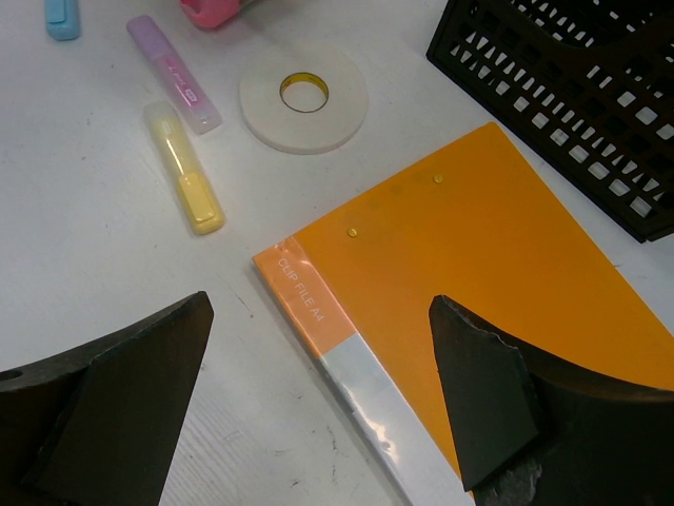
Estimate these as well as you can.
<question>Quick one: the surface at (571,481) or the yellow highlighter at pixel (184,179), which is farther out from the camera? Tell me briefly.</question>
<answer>The yellow highlighter at pixel (184,179), I'd say.</answer>
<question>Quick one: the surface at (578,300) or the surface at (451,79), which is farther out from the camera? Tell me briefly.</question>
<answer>The surface at (451,79), I'd say.</answer>
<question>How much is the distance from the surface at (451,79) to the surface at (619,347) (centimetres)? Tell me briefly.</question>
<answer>26.8 centimetres</answer>
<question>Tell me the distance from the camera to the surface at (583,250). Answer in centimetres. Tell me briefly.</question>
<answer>Estimated at 33.8 centimetres.</answer>
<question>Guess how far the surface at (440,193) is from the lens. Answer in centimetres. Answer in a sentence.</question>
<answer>That's 33.4 centimetres.</answer>
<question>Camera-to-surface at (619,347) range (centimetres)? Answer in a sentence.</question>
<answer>It's 31.7 centimetres away.</answer>
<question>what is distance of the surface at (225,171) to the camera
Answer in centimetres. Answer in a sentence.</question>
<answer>That's 33.1 centimetres.</answer>
